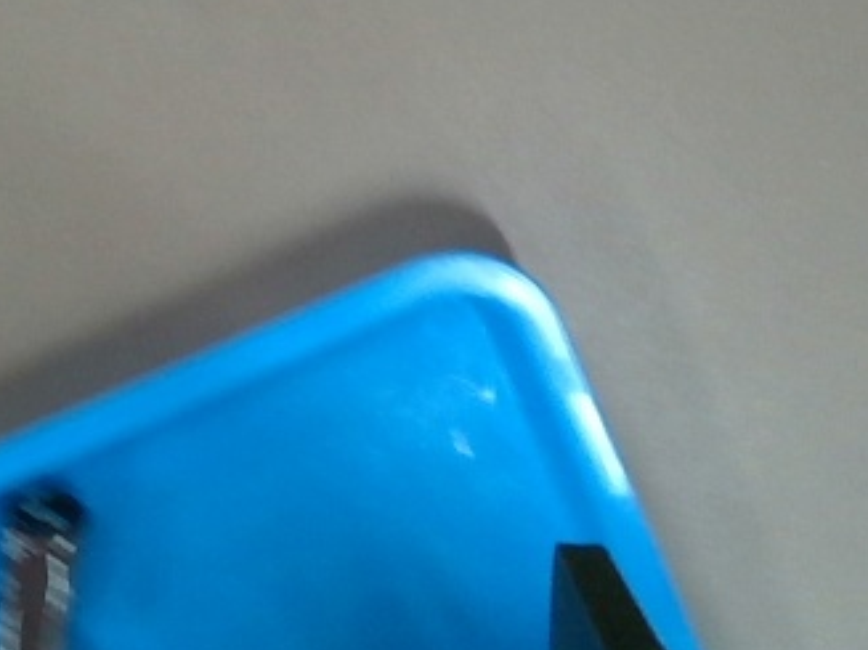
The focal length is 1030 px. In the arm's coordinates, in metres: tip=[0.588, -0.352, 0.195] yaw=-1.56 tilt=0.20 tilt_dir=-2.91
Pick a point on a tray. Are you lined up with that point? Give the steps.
Tray: pixel (359, 441)
Going straight down, the gripper lands at: (256, 229)
Error right in the picture ≈ 0.035 m
Error up in the picture ≈ -0.082 m
Picture right, in the arm's axes = (cos(yaw), sin(yaw)) = (cos(-1.56), sin(-1.56)) = (0.011, -1.000)
Picture up, in the arm's axes = (-sin(yaw), cos(yaw)) = (1.000, 0.011)
Move = error right · picture right + error up · picture up = 0.035 · (0.011, -1.000) + (-0.082) · (1.000, 0.011) = (-0.082, -0.036) m
Target = tip + move = (0.588, -0.352) + (-0.082, -0.036) = (0.506, -0.388) m
Distance to move = √((-0.082)² + (-0.036)²) = 0.090 m
Lined up (within 0.02 m)? 0.090 ≥ 0.02, so no
